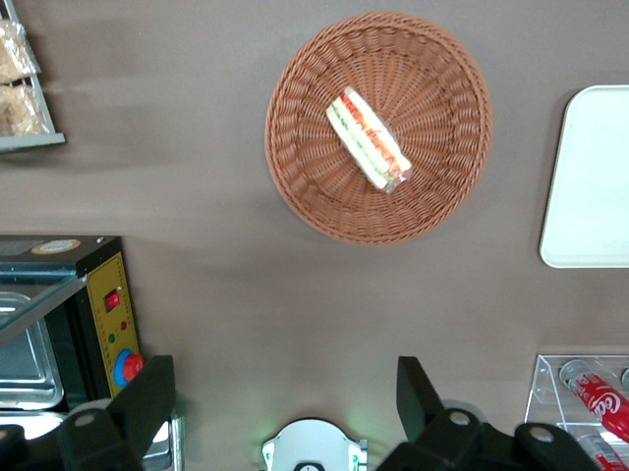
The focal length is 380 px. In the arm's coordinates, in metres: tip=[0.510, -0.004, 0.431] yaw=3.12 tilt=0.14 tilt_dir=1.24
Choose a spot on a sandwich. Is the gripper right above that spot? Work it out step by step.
Sandwich: at (369, 140)
Spot straight below the gripper: (319, 192)
Gap right in the image ~ 0.063 m
Gap up in the image ~ 0.076 m
Image right, in the arm's axes = (cos(yaw), sin(yaw)) = (cos(3.12), sin(3.12)) = (-1.000, 0.022)
Image up, in the arm's axes = (-sin(yaw), cos(yaw)) = (-0.022, -1.000)
Move = gap right * image right + gap up * image up = 0.063 * (-1.000, 0.022) + 0.076 * (-0.022, -1.000) = (-0.065, -0.075) m
Goal = tip + move = (0.510, -0.004) + (-0.065, -0.075) = (0.445, -0.079) m
Length of the move = sqrt((-0.065)**2 + (-0.075)**2) = 0.099 m
Lined up (within 0.02 m)? 0.099 >= 0.02, so no
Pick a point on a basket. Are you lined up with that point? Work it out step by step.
Basket: at (306, 182)
Spot straight below the gripper: (319, 192)
Gap right in the image ~ -0.018 m
Gap up in the image ~ 0.016 m
Image right, in the arm's axes = (cos(yaw), sin(yaw)) = (cos(3.12), sin(3.12)) = (-1.000, 0.022)
Image up, in the arm's axes = (-sin(yaw), cos(yaw)) = (-0.022, -1.000)
Move = gap right * image right + gap up * image up = -0.018 * (-1.000, 0.022) + 0.016 * (-0.022, -1.000) = (0.018, -0.016) m
Goal = tip + move = (0.510, -0.004) + (0.018, -0.016) = (0.528, -0.020) m
Length of the move = sqrt(0.018**2 + (-0.016)**2) = 0.024 m
Lined up (within 0.02 m)? 0.024 >= 0.02, so no
